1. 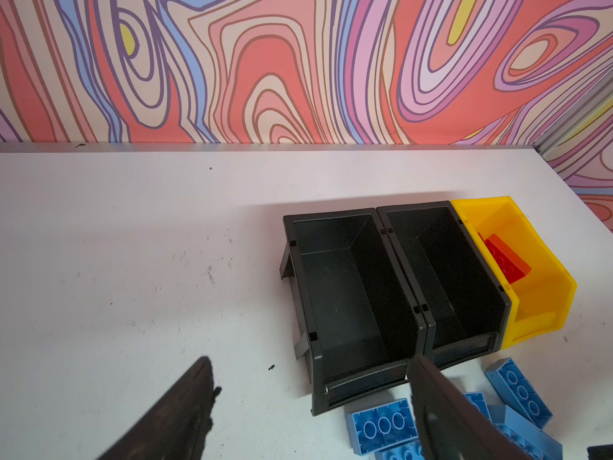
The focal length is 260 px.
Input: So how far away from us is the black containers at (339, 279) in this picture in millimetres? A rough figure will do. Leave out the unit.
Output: 349
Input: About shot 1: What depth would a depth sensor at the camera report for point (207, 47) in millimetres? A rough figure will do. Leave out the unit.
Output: 351
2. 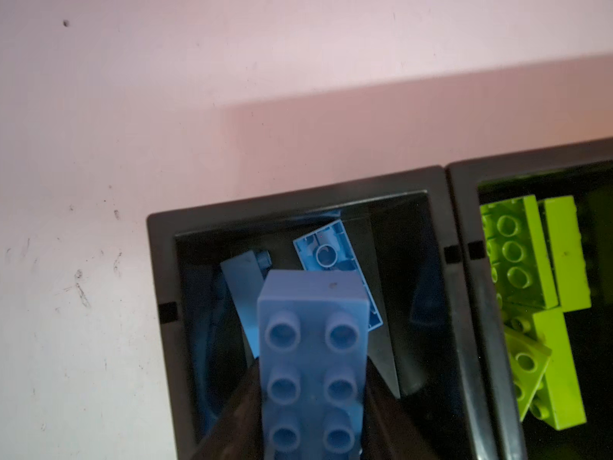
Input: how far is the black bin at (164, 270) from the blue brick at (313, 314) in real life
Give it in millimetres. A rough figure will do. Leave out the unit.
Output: 60
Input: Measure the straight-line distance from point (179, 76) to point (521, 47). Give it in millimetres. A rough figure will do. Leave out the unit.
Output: 260
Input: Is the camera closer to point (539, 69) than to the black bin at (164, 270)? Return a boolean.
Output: False
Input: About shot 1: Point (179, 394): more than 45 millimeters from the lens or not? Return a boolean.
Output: True
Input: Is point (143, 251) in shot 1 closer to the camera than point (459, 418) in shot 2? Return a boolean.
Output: False
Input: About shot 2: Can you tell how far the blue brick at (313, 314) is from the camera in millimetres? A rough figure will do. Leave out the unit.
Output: 74
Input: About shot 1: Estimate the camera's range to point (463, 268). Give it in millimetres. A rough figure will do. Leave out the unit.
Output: 335
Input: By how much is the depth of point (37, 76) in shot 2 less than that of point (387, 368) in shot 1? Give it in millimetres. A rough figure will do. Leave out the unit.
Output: 85
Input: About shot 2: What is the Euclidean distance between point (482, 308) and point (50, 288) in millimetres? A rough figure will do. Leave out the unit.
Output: 247
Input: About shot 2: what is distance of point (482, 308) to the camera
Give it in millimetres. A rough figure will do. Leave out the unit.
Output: 102
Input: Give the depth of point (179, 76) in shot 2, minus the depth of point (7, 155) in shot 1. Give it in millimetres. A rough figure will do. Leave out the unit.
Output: -172
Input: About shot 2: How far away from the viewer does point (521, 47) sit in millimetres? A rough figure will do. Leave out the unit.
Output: 195
